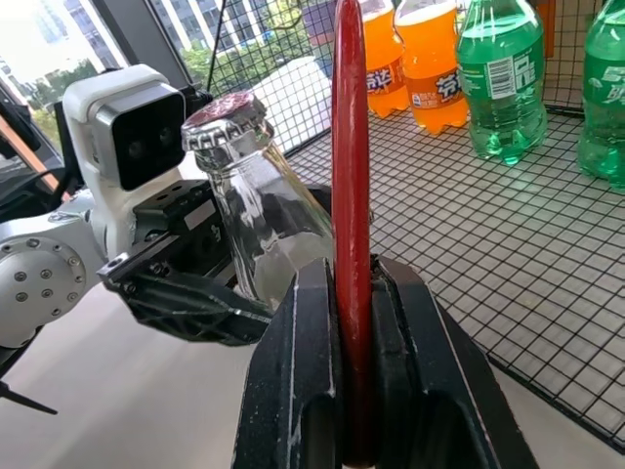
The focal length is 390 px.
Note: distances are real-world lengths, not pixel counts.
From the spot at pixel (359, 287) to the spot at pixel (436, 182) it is 264 millimetres.
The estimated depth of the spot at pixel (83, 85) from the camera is 164 millimetres.
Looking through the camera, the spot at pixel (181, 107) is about 185 millimetres away.
